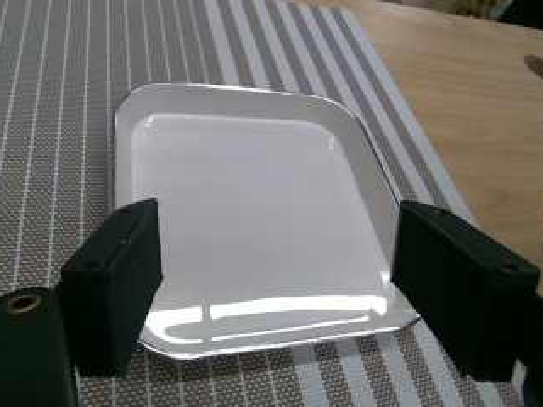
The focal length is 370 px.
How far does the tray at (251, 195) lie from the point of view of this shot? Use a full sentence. The estimated depth of the tray at (251, 195) from the camera is 8.2 inches.
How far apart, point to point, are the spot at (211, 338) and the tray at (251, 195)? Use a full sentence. The estimated distance from the tray at (251, 195) to the spot at (211, 338) is 3.2 inches.
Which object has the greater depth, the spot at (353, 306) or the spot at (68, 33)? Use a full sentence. Comparing the spot at (353, 306) with the spot at (68, 33), the object at greater depth is the spot at (68, 33).
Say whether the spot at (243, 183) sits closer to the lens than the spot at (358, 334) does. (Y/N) N
